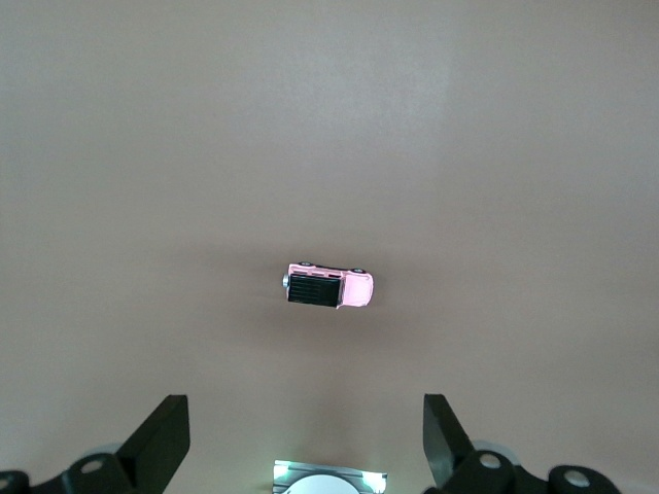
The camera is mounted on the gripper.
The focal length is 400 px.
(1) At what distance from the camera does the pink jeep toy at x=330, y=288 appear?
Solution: 560 mm.
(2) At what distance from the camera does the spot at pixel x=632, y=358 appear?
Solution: 625 mm.
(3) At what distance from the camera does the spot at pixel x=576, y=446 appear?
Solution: 664 mm.
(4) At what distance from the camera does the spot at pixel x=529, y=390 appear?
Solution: 642 mm.
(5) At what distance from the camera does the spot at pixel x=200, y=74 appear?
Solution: 547 mm.
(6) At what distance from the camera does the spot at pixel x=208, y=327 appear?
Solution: 631 mm.
